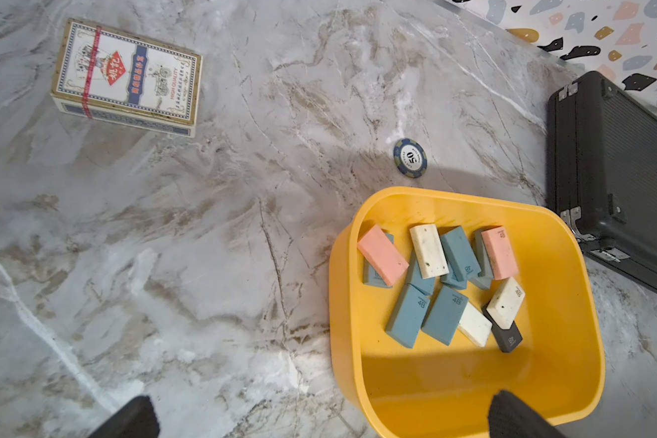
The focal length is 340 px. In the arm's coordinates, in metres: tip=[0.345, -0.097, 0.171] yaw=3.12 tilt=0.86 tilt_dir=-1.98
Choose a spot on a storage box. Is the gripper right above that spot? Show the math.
Storage box: pixel (418, 390)
Spot straight below the gripper: (232, 365)
Gap right in the picture ≈ 0.155 m
Gap up in the picture ≈ -0.023 m
Picture right, in the arm's axes = (cos(yaw), sin(yaw)) = (cos(3.12), sin(3.12)) = (-1.000, 0.022)
Picture up, in the arm's axes = (-sin(yaw), cos(yaw)) = (-0.022, -1.000)
Move = gap right × picture right + gap up × picture up = 0.155 × (-1.000, 0.022) + (-0.023) × (-0.022, -1.000) = (-0.154, 0.026) m
New position = tip + move = (0.345, -0.097) + (-0.154, 0.026) = (0.191, -0.071) m
Length of the move = √((-0.154)² + 0.026²) = 0.156 m
Lined up (within 0.02 m)? 0.156 ≥ 0.02, so no
